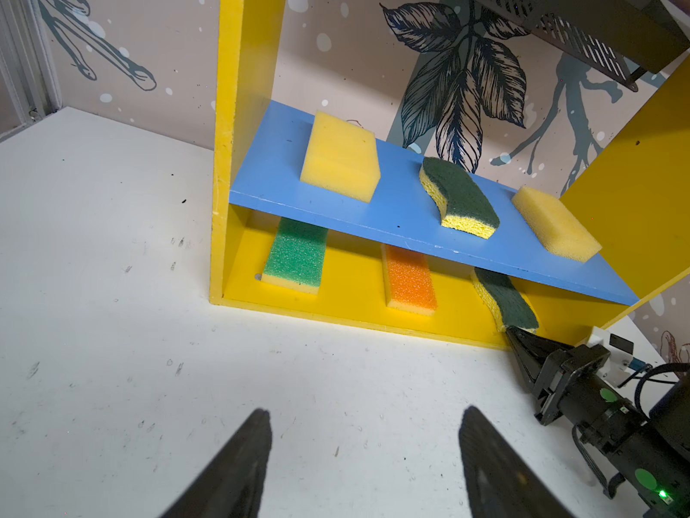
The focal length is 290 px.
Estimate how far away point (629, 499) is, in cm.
33.8
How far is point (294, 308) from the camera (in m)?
0.334
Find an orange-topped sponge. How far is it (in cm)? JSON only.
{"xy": [409, 290], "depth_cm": 39.6}
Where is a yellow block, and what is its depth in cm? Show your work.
Pixel: (340, 168)
Edge pixels: (308, 145), (379, 169)
Apparent span = sqrt((379 - 308)**2 + (169 - 145)**2) = 75 px
Actual span ~ 6.8 cm
Depth = focal length * actual span / apparent span = 290 * 6.8 / 75 = 26.3 cm
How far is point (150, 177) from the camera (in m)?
0.409
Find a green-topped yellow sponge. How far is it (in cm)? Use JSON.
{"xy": [510, 310], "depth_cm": 44.5}
